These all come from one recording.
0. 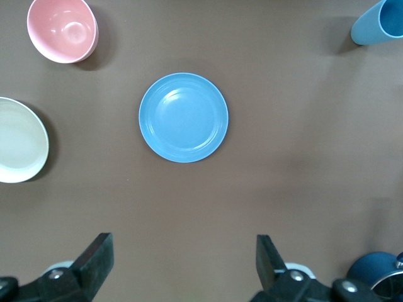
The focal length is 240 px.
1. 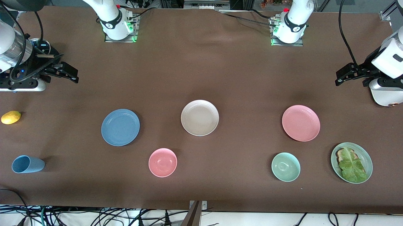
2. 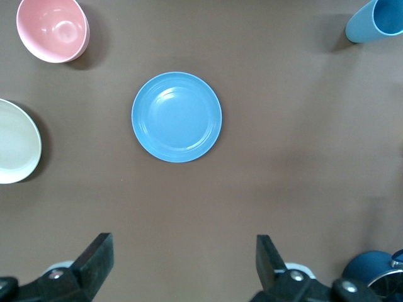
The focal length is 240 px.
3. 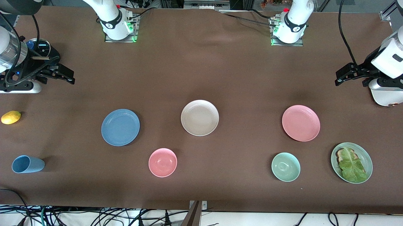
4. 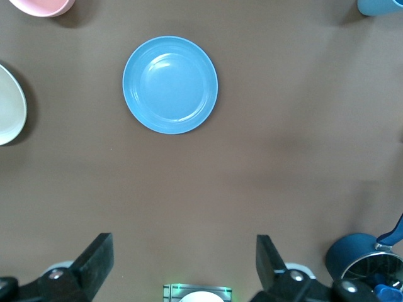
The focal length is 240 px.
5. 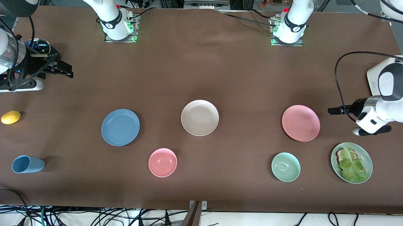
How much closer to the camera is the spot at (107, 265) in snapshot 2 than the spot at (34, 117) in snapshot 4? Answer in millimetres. 407mm
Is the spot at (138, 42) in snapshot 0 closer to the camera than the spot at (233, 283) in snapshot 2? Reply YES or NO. YES
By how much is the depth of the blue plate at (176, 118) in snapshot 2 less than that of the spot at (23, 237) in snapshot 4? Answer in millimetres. 89mm
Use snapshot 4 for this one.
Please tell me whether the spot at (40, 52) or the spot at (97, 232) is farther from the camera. The spot at (97, 232)
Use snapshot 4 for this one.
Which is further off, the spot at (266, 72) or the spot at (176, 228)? The spot at (176, 228)
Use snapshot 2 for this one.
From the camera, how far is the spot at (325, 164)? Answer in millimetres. 580mm
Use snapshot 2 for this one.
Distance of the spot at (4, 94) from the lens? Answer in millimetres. 549mm
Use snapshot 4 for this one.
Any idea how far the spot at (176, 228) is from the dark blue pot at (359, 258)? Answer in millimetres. 438mm
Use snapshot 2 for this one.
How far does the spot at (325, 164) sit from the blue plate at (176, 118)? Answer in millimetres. 370mm
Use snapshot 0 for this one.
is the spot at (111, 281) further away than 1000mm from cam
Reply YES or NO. NO
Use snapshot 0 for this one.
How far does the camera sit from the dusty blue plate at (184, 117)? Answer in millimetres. 560mm
